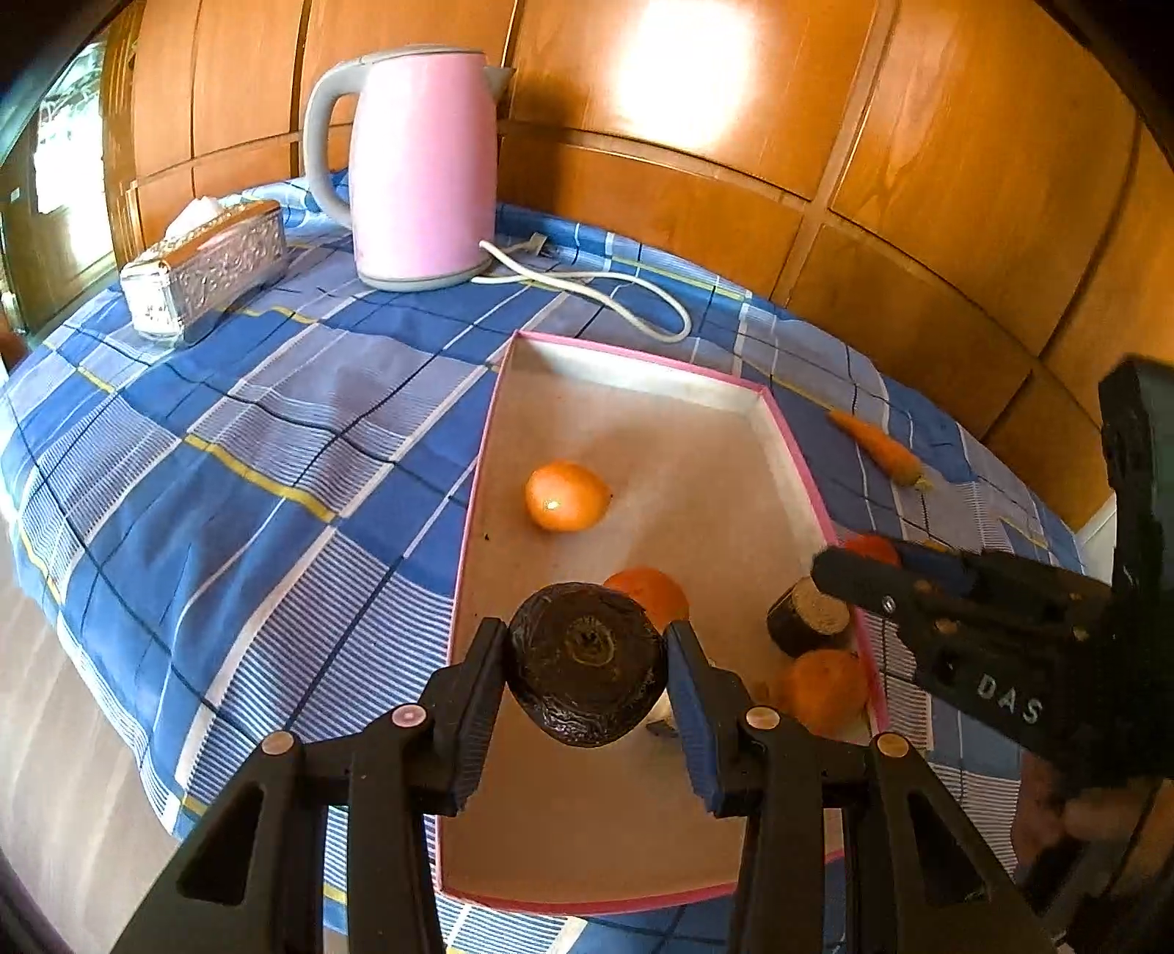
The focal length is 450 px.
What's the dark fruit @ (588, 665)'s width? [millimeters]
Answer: Looks like 39 mm.
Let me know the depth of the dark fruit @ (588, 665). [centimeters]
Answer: Somewhere near 10 cm.
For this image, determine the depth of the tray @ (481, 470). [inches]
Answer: Estimated at 8 in.
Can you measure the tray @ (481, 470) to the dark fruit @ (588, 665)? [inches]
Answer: It's about 5 in.
